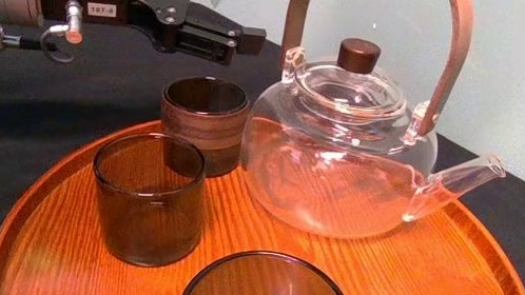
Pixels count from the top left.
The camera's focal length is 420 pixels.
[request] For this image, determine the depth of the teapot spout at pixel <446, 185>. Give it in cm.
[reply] 26.6 cm.
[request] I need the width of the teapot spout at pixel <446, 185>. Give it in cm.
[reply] 2.1 cm.
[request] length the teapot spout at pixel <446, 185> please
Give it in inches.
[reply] 2.4 in.
